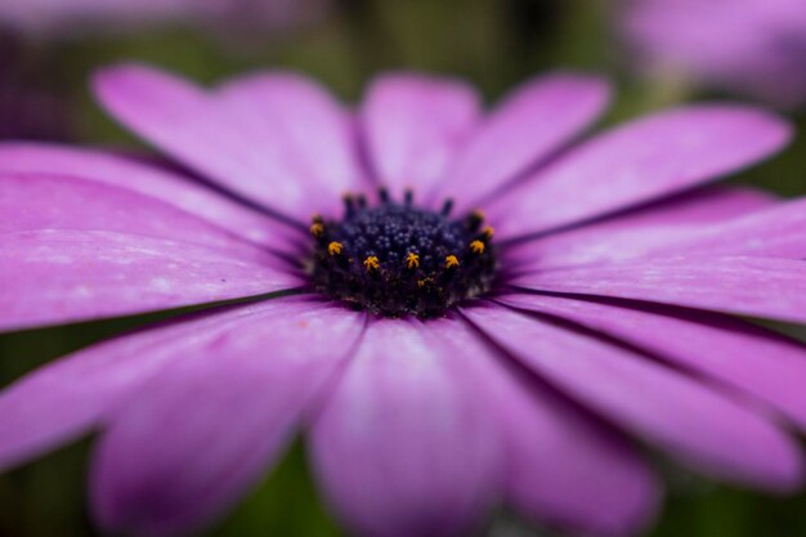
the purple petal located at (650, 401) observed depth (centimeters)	9
